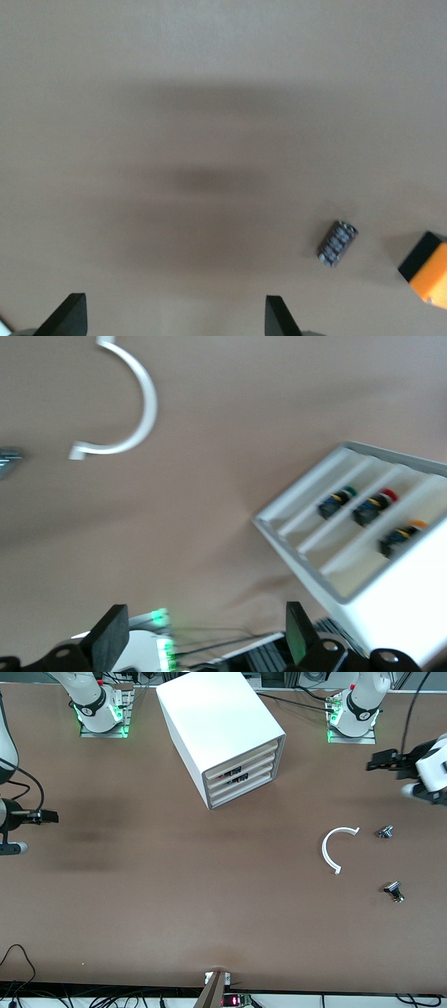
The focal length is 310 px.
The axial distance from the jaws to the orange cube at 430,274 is 9.2 in.
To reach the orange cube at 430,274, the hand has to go right.
